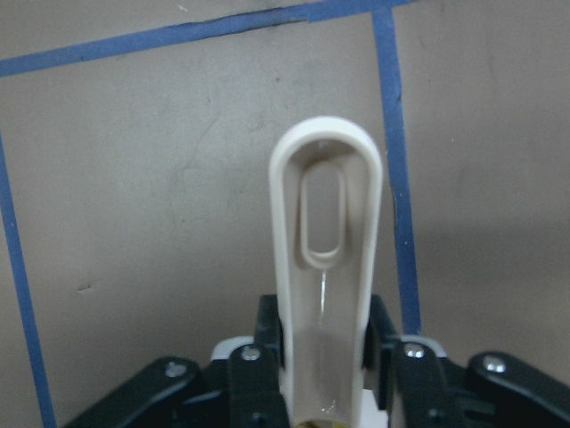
[request] Is the camera more than 100 mm away from the spot at pixel (414, 69)?
A. Yes B. No
[reply] A
[request] Need depth of the spot at pixel (134, 174) from the camera.
A. 112 mm B. 242 mm
[reply] B
[request] Give me the range from the camera to the spot at pixel (425, 375).
A. 172 mm B. 95 mm
[reply] B
[request] Give me the depth of the spot at pixel (449, 49).
A. 681 mm B. 115 mm C. 376 mm D. 207 mm
[reply] D
